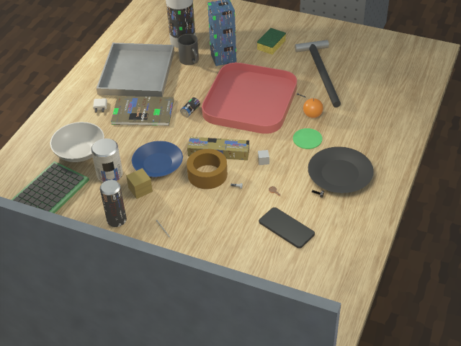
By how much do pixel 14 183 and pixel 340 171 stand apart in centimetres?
91.9

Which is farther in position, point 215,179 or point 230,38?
point 230,38

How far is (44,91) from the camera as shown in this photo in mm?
3553

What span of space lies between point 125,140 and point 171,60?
1.306 feet

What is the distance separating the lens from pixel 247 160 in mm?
2223

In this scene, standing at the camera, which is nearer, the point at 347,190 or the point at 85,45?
the point at 347,190

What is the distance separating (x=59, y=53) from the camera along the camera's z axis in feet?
12.307

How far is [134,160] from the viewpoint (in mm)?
2212

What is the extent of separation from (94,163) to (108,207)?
18.8cm

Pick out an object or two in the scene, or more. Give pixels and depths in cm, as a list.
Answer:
- mug (188,49): 249.9 cm
- box (222,146): 221.6 cm

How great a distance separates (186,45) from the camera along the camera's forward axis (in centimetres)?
248.9

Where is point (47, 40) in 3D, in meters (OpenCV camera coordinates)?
(-0.908, -0.658, 3.834)

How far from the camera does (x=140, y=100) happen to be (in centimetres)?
240.9

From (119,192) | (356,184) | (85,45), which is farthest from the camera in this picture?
(85,45)

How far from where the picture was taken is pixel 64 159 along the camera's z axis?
2.203m

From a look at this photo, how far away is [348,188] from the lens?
211.8 centimetres

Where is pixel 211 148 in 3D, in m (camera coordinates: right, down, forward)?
(-0.055, -0.069, 2.211)

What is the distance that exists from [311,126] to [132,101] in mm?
562
